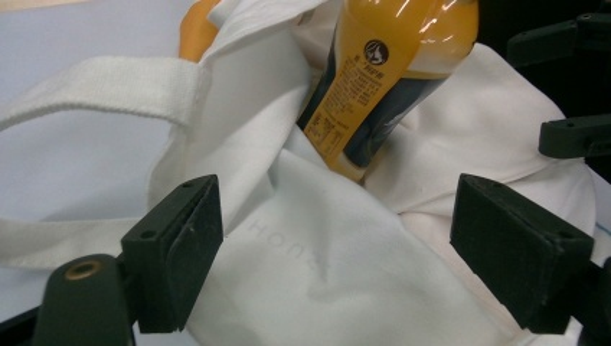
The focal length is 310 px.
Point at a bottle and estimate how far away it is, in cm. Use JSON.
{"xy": [404, 39], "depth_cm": 11.9}
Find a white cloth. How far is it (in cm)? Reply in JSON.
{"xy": [340, 271], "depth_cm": 14.7}
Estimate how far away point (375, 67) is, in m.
0.132
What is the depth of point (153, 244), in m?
0.062
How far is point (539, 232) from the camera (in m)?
0.066
